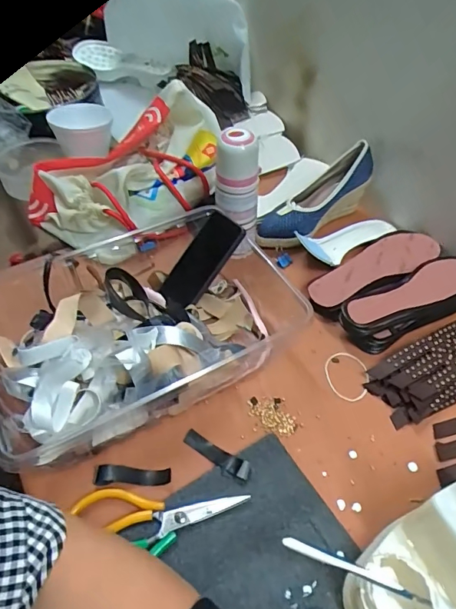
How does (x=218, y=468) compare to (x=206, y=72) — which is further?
(x=206, y=72)

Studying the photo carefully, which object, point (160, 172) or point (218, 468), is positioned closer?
point (218, 468)

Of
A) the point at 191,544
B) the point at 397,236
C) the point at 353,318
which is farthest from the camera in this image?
the point at 397,236

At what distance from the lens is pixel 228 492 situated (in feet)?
1.614

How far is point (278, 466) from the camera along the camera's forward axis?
20.16 inches

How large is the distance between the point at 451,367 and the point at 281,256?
30.4 cm

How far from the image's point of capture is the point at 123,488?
497mm

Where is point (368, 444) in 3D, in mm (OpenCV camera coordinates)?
(171, 171, 545)

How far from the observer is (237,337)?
0.634 meters

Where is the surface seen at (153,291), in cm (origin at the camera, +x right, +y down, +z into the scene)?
(-11.1, -1.9, 66.8)

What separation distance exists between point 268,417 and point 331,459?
89 mm

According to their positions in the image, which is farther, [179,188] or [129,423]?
[179,188]

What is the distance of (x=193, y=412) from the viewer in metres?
0.565

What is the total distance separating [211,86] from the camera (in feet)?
2.883

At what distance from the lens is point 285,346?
62.2cm

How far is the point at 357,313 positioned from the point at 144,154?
457mm

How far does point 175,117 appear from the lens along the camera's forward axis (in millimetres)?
782

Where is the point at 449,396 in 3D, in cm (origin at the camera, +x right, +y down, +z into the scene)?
(28.3, 11.7, 57.0)

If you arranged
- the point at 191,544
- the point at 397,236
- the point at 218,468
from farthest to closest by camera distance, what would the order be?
the point at 397,236, the point at 218,468, the point at 191,544

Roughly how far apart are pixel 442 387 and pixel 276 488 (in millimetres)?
249

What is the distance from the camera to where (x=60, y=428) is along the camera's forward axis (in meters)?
0.490

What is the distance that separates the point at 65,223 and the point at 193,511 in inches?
19.67

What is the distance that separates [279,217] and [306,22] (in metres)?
0.307
